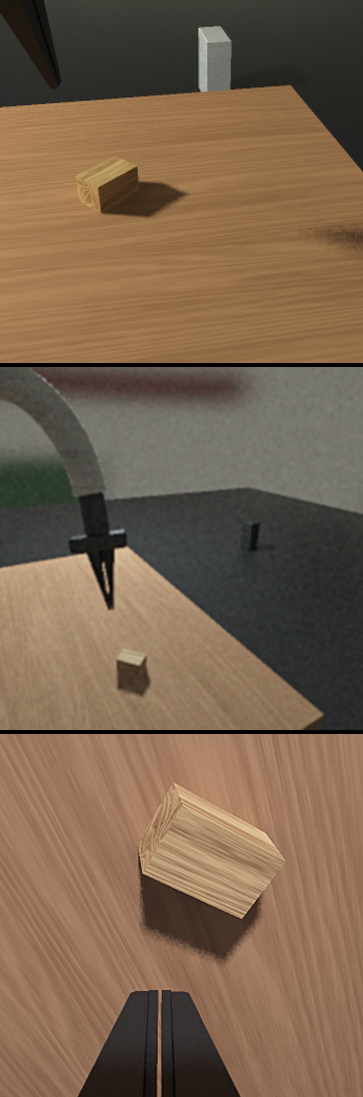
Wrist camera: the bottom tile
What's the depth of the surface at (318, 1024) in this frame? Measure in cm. 32.3 cm
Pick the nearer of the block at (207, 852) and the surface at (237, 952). The block at (207, 852)
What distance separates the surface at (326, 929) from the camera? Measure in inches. 10.9 in
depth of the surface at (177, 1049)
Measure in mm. 79 mm
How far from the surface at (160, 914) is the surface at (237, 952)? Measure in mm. 55 mm
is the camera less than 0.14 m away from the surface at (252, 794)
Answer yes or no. No
